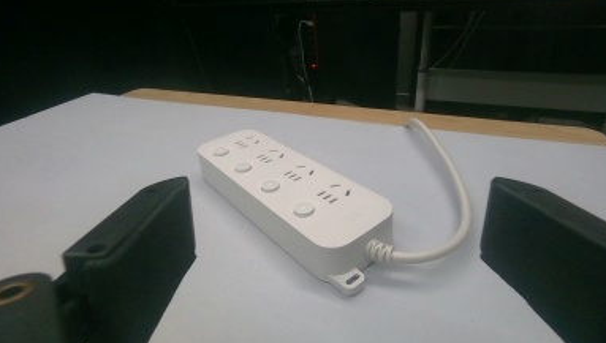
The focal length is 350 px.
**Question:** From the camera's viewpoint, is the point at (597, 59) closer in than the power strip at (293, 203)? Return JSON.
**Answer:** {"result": false}

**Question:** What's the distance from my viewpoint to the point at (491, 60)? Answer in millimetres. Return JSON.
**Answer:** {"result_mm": 1736}

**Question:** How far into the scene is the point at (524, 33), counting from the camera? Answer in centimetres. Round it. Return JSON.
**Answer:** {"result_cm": 162}

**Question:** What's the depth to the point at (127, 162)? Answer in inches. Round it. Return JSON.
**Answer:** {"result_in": 16}

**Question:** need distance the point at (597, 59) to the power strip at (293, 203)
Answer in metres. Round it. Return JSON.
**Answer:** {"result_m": 1.92}

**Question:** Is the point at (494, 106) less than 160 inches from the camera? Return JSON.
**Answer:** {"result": true}

